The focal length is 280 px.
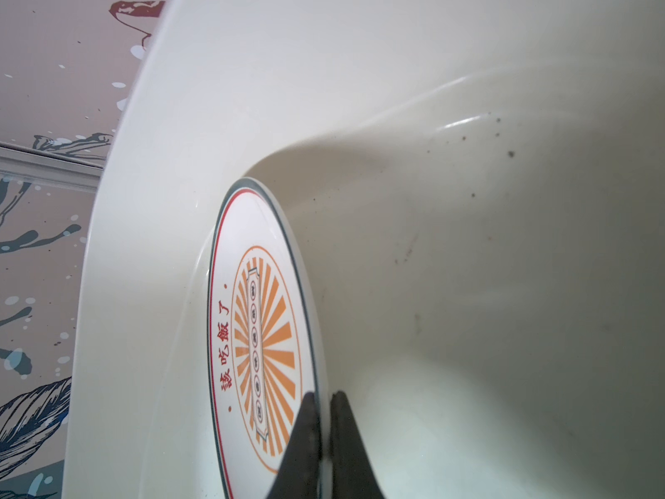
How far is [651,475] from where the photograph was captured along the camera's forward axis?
2.75 inches

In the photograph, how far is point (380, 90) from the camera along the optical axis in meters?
0.094

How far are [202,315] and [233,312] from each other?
0.244ft

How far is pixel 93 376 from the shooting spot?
195 millimetres

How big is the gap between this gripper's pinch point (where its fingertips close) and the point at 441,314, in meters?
0.052

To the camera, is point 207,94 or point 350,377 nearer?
point 207,94

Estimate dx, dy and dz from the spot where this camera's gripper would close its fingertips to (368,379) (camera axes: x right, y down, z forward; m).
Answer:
(0.019, 0.005, 0.031)

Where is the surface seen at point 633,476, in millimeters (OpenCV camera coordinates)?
(74, 52, 72)

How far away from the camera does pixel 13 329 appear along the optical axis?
43.3cm

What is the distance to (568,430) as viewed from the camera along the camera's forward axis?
3.16 inches

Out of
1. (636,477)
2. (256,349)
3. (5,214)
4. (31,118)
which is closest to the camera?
(636,477)

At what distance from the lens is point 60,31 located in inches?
9.07

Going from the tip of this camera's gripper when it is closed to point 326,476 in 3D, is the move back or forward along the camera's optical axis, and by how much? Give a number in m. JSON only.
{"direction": "back", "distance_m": 0.023}

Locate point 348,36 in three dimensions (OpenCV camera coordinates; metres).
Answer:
(0.005, -0.057, 0.080)

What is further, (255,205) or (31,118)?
(31,118)

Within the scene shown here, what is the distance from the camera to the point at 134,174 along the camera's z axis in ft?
0.520

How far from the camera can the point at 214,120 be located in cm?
12.4

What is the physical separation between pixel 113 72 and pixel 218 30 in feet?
0.946

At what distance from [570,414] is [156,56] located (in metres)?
0.168

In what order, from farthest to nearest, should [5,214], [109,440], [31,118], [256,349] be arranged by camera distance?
[5,214] > [31,118] > [109,440] > [256,349]

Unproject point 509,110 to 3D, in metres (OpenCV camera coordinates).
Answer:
(0.053, -0.039, 0.085)

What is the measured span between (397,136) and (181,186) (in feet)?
0.450

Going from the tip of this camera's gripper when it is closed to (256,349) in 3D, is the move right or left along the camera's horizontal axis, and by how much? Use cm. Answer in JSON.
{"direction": "left", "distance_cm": 4.1}

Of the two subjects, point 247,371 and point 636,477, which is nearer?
point 636,477

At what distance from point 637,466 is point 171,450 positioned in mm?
273

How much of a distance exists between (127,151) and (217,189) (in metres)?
0.050

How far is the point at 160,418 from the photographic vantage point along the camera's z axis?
220mm
